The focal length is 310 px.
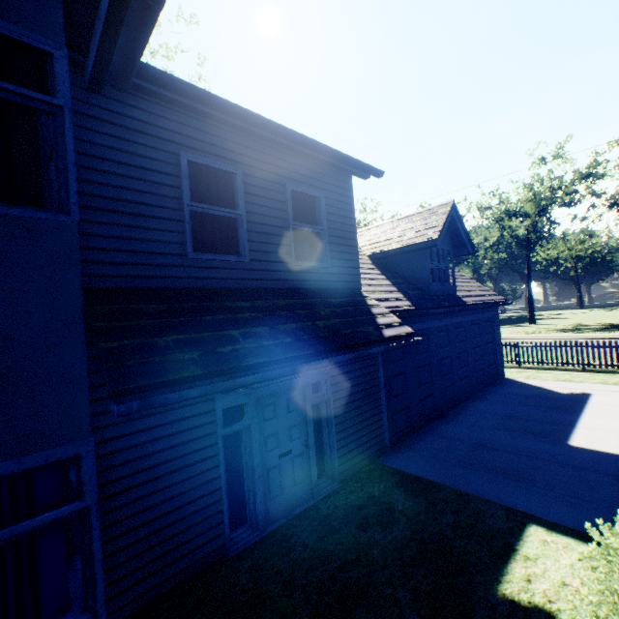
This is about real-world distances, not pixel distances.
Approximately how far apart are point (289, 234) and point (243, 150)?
163 centimetres

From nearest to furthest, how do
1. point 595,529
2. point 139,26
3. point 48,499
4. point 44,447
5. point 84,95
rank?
1. point 44,447
2. point 48,499
3. point 139,26
4. point 84,95
5. point 595,529

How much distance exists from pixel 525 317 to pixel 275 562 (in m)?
65.3

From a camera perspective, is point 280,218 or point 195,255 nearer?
point 195,255

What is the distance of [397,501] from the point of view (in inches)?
221

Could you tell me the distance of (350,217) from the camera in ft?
23.9

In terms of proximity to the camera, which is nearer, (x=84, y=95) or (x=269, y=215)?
(x=84, y=95)

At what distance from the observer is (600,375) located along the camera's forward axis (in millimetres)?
12922

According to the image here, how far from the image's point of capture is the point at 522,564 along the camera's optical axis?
406 cm

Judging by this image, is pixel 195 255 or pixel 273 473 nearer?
pixel 195 255

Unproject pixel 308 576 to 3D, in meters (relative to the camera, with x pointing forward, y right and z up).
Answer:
(4.15, -0.02, -3.58)

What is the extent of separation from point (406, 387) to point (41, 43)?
884 centimetres

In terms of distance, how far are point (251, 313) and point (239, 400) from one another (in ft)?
4.75

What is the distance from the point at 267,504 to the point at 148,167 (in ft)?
18.2

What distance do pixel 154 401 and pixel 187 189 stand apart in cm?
321

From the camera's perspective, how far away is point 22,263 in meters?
2.50

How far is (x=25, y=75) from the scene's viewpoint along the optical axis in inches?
113

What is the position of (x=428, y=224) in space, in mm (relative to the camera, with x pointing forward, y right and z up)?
(10266, 3962, 2807)

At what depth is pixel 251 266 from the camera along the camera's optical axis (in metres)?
5.32

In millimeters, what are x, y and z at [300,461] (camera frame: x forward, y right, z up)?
(5762, -171, -2836)

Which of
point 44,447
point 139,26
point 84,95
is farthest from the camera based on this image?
point 84,95

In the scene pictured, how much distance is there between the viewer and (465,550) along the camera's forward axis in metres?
4.36

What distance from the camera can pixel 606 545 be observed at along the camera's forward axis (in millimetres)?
3623
